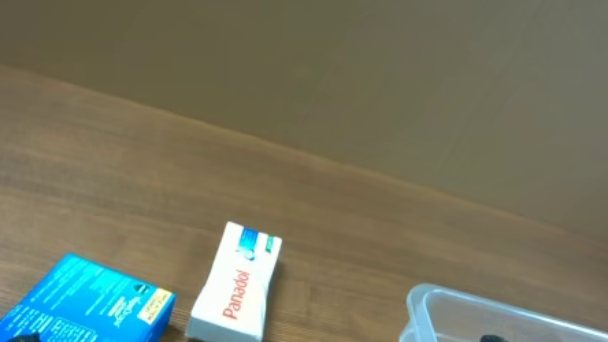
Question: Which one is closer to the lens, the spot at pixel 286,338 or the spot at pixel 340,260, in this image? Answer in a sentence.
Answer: I'd say the spot at pixel 286,338.

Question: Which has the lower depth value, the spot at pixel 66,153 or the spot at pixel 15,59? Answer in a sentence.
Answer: The spot at pixel 66,153 is nearer the lens.

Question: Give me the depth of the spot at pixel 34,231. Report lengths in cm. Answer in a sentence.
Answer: The depth is 33.0 cm.

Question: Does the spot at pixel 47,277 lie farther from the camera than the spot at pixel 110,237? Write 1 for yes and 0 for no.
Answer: 0

